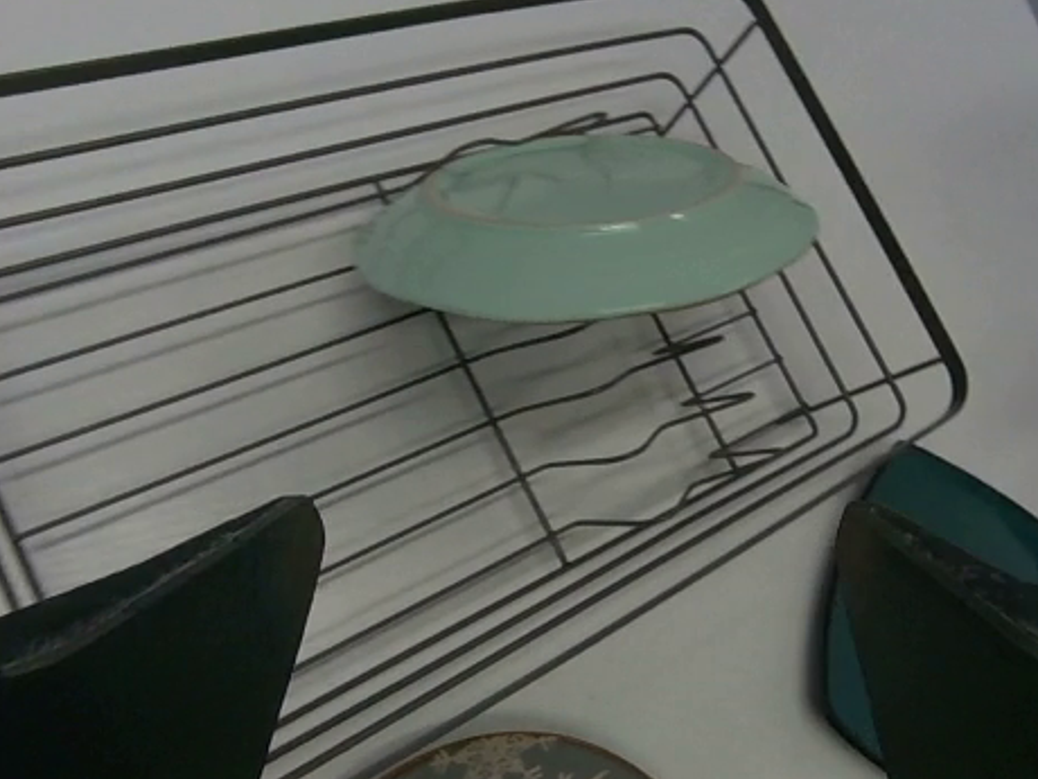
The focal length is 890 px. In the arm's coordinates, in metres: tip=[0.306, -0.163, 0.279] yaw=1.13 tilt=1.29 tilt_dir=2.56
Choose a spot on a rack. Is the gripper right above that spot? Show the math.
Rack: pixel (168, 425)
Spot straight below the gripper: (336, 661)
Error right in the image ~ -0.080 m
Error up in the image ~ 0.092 m
Image right, in the arm's axes = (cos(yaw), sin(yaw)) = (cos(1.13), sin(1.13)) = (0.427, 0.904)
Image up, in the arm's axes = (-sin(yaw), cos(yaw)) = (-0.904, 0.427)
Move = error right * image right + error up * image up = -0.080 * (0.427, 0.904) + 0.092 * (-0.904, 0.427) = (-0.117, -0.033) m
Goal = tip + move = (0.306, -0.163) + (-0.117, -0.033) = (0.189, -0.196) m
Length of the move = sqrt((-0.117)**2 + (-0.033)**2) = 0.122 m
Lined up (within 0.02 m)? 0.122 >= 0.02, so no
